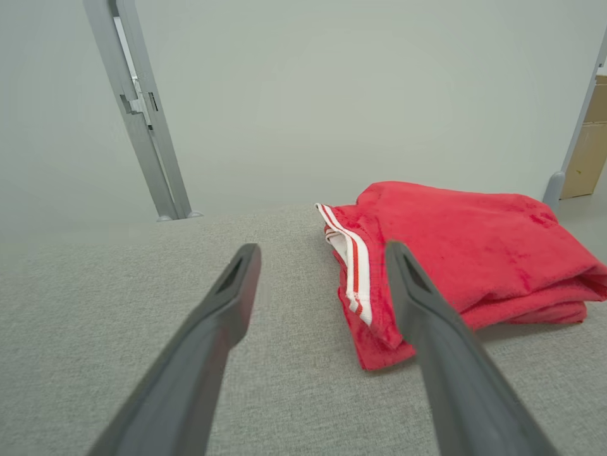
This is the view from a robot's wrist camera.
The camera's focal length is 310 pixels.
need distance the surface at (85, 247) to the surface at (356, 63)
The distance is about 56.4 centimetres.
I need the actual distance from the surface at (361, 436) to the surface at (207, 142), not the on-screen one.
I get 61.8 centimetres.
Looking at this photo, what's the depth of the surface at (22, 422)?
About 19.2 centimetres from the camera.
